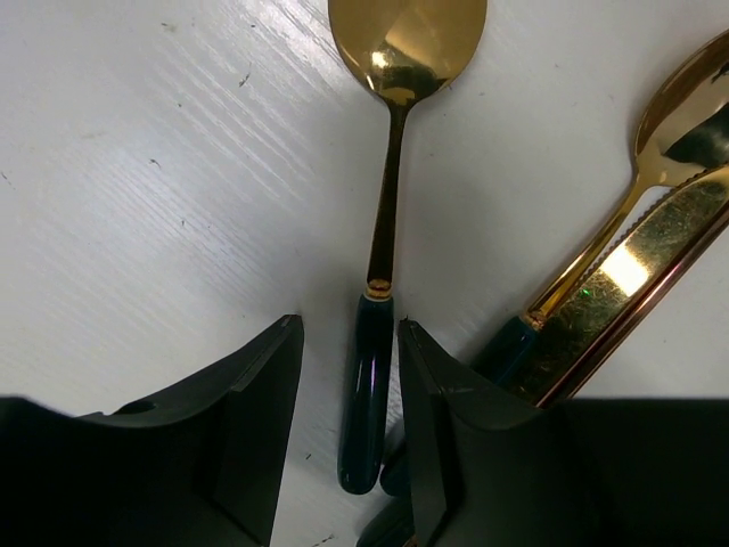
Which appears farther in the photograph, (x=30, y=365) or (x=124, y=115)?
(x=30, y=365)

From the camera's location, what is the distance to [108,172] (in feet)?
0.44

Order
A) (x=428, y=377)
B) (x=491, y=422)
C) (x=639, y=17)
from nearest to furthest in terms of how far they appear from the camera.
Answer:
(x=491, y=422)
(x=428, y=377)
(x=639, y=17)

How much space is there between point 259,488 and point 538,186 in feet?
0.36

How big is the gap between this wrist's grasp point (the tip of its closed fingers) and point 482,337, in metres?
0.05

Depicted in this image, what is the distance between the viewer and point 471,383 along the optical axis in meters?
0.09

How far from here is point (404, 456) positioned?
163 mm

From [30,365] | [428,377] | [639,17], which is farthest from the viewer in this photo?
[30,365]

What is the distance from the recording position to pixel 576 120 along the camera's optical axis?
0.13m

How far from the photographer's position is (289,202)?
0.449 feet

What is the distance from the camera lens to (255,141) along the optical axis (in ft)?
0.43

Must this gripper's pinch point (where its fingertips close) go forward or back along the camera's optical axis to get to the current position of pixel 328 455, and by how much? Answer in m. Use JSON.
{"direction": "forward", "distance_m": 0.021}

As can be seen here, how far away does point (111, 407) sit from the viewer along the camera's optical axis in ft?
0.54

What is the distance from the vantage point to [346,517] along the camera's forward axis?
181mm

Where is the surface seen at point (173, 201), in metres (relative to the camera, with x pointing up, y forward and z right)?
(0.024, 0.138, -0.059)

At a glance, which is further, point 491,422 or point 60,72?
point 60,72

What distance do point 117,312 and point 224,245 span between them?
0.152ft

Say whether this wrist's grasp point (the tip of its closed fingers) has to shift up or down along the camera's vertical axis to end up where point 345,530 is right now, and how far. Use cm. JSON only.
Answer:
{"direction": "down", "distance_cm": 8.8}

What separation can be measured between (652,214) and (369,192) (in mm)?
86

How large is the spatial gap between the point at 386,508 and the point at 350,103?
152 mm

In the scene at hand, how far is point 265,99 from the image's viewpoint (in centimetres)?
12.7

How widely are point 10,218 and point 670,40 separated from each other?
20.1 centimetres

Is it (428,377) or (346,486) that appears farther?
(346,486)

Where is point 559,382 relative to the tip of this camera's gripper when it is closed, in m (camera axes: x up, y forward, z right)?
(-0.020, 0.005, 0.074)

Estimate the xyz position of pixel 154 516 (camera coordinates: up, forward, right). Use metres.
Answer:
(-0.030, 0.056, -0.026)

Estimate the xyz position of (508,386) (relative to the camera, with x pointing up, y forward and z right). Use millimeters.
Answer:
(-38, 155, 50)
